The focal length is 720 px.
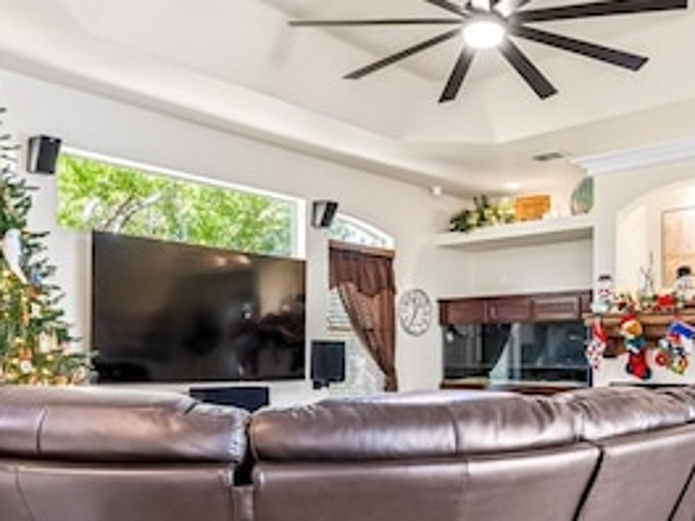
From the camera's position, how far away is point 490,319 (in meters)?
7.71

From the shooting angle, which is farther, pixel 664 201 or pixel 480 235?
pixel 480 235

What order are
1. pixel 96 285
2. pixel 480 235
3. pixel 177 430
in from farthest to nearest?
pixel 480 235 → pixel 96 285 → pixel 177 430

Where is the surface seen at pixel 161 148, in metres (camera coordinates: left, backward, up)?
(1.39, -6.07, 0.81)

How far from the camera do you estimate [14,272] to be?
4.27 m

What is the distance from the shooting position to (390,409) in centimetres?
164

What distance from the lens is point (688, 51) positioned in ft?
17.5

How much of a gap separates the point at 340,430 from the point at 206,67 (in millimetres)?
4346

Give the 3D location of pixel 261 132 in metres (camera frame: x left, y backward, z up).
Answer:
(0.66, -6.40, 1.01)

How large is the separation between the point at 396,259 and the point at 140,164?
9.43 feet

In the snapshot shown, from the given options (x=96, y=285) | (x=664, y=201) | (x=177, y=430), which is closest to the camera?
(x=177, y=430)

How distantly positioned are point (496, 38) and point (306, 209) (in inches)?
134

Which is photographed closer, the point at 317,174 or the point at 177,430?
the point at 177,430

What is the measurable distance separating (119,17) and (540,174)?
14.4 ft

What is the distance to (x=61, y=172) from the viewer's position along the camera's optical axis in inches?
220

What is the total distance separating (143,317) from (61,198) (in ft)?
3.20

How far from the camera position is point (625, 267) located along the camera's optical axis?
6492 mm

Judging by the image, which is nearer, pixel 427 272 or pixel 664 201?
pixel 664 201

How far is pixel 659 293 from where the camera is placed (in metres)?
6.19

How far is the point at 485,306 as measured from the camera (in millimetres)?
7761

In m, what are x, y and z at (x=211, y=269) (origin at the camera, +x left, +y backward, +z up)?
(1.03, -5.94, -0.11)

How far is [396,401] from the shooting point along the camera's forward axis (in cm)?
172

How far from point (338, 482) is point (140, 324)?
4.21 meters
